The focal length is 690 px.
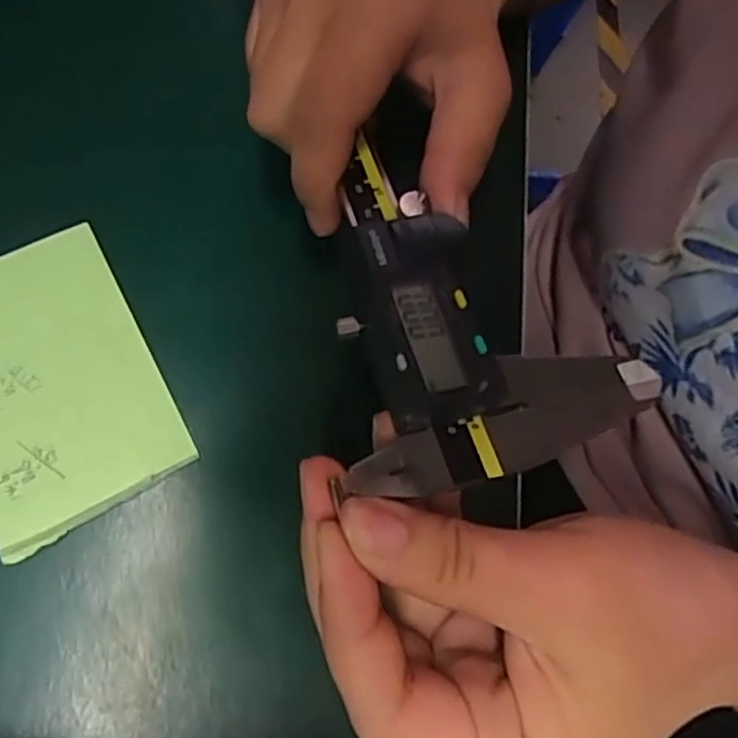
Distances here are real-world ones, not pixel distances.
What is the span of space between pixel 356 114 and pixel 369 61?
16 millimetres

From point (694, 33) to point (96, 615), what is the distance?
10.10 inches

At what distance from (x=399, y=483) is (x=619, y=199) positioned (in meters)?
0.15

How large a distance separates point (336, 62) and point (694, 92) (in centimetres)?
11.5

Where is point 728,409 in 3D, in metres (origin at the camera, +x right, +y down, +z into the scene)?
(0.119, 0.011, 0.256)

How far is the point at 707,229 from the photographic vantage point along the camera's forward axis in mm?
231

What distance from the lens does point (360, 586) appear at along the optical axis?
0.17m

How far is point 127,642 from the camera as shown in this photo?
206mm

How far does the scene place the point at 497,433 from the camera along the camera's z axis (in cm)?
18.3

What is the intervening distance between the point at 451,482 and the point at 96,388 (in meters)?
0.12

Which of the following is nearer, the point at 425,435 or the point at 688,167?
the point at 425,435

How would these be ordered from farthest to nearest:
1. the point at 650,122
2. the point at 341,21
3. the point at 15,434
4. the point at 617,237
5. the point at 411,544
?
the point at 617,237 → the point at 650,122 → the point at 15,434 → the point at 341,21 → the point at 411,544

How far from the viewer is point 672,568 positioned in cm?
17.4

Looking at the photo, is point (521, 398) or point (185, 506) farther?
point (185, 506)

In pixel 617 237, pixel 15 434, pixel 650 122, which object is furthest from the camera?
pixel 617 237

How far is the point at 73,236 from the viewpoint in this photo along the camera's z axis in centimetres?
23.5

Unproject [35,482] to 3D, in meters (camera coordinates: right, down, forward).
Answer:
(-0.105, 0.035, 0.210)

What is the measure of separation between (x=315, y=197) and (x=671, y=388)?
152 mm

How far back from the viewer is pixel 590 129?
123.1cm

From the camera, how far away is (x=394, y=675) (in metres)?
0.16

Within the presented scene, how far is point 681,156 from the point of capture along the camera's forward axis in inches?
9.14

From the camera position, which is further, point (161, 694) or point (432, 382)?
point (161, 694)

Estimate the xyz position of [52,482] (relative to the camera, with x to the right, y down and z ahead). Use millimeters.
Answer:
(-100, 35, 211)
